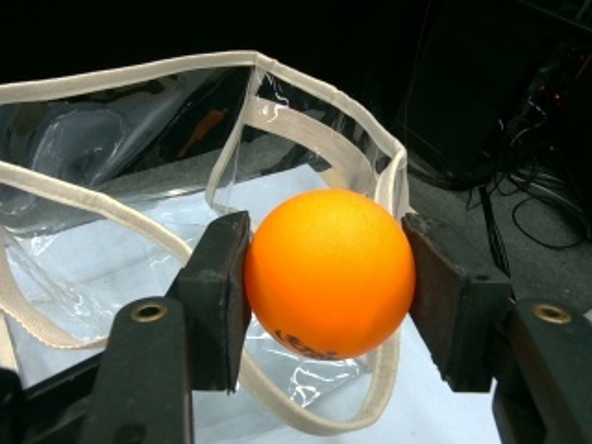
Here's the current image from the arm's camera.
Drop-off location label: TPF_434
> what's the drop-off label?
The drop-off label is TPF_434.
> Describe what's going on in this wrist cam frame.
A dark two-fingered gripper is holding an orange ball with a dark printed mark on it. Behind and below it is a clear plastic bag with beige trim and straps, resting on a white surface. The background is dark, with some black cables on a grey floor at the right.
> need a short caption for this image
Gripper holding an orange ball over a clear bag
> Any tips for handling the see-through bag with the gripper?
Grip it by the beige trim or a strap, since the clear plastic is floppy and hard to see.
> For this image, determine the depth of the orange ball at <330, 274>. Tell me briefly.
Maybe 0.080 meters.
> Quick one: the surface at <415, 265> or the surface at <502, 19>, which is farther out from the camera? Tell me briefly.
The surface at <502, 19> is further away.
